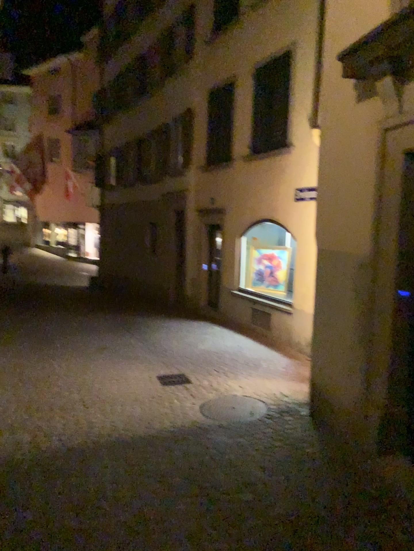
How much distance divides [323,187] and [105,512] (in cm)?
325

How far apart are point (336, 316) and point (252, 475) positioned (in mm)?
1563

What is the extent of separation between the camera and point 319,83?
4.50m

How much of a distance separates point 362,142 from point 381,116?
31cm

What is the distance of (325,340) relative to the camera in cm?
428

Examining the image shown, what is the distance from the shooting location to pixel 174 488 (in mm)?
3133

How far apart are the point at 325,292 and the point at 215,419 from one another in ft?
5.28

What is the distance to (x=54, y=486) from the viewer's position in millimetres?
3127

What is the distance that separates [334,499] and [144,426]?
185 cm

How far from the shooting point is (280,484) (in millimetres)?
3225

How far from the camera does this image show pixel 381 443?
11.5ft

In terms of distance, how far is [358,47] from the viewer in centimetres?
338

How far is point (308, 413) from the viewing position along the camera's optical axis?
4.53 m

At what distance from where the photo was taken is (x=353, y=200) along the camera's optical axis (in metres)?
3.84

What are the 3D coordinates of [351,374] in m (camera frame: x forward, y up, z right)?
(3.85, -0.89, 1.22)

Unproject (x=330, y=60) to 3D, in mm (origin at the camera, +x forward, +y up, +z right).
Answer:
(4273, 1956, 1156)

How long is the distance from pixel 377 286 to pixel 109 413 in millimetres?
2781

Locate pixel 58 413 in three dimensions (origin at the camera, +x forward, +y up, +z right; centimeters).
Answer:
(443, -140, -143)
